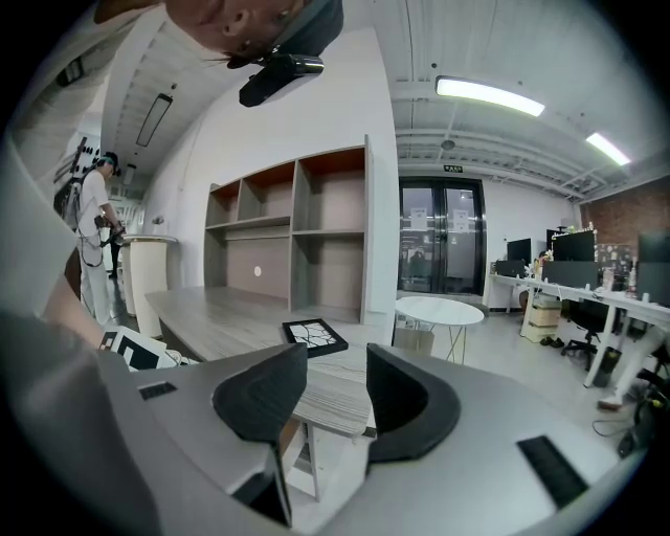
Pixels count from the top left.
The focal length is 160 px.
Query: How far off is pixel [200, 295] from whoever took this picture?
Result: It's roughly 23.4 inches from the lens.
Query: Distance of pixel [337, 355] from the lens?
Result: Looks like 11.3 inches.
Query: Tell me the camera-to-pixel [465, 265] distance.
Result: 106.6 inches, roughly.
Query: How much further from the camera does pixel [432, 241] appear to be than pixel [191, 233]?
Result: 74.3 inches, approximately.
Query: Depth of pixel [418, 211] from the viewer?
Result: About 117.4 inches.
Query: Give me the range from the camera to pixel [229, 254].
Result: Estimated at 32.6 inches.
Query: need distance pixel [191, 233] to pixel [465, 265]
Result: Straight line: 164.8 inches.
